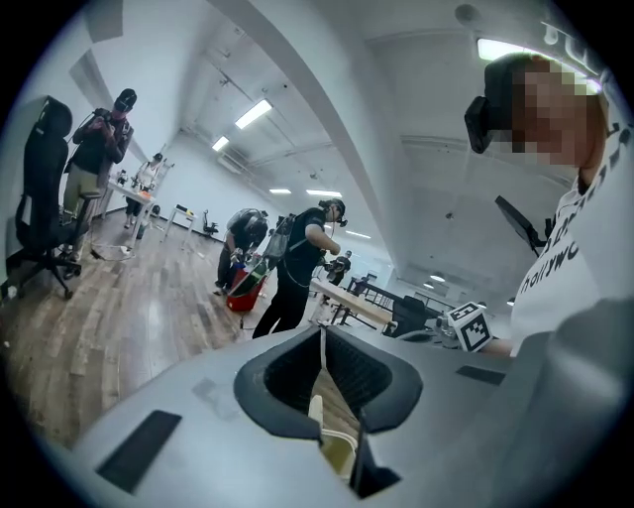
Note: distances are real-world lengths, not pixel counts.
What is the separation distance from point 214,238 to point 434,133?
712.5cm

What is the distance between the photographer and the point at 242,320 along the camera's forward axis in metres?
1.53

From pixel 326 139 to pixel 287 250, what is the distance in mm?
2958

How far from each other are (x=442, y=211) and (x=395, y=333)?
10.991 feet

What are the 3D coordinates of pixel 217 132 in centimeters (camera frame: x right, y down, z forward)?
(-320.3, -376.2, 335.2)

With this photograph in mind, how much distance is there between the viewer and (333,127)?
3.754 ft

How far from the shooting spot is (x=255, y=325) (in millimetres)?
1584

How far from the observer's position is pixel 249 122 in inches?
86.03

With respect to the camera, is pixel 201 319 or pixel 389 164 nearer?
pixel 201 319

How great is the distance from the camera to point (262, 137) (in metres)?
3.31

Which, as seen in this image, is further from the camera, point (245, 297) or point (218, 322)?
point (245, 297)

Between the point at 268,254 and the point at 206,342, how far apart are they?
0.92 metres

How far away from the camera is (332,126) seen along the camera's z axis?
3.724 ft

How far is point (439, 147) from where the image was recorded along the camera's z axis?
1.71m

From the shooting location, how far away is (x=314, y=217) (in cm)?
109.7

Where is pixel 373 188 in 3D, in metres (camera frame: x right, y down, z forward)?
(0.724, -0.881, 1.868)

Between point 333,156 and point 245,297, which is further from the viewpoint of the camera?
point 333,156
